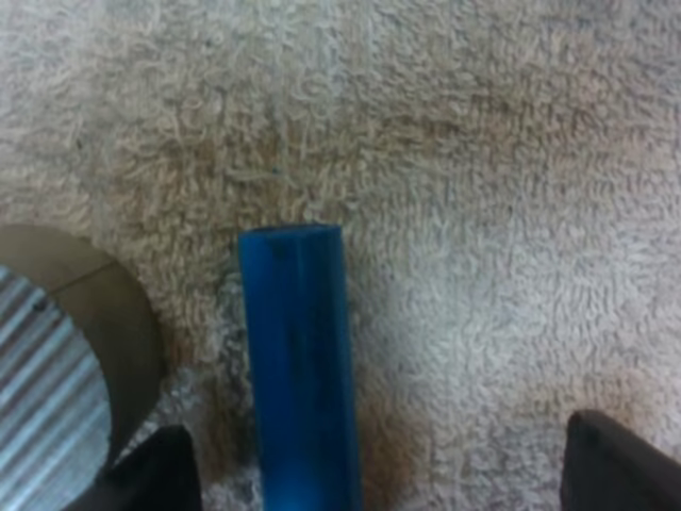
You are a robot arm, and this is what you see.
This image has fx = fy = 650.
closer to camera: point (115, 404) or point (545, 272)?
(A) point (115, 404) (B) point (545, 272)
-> A
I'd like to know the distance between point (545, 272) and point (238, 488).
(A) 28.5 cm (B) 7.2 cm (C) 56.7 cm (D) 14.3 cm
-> B
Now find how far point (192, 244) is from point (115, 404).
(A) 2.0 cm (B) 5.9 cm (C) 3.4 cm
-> C
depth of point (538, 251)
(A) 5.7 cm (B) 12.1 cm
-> B
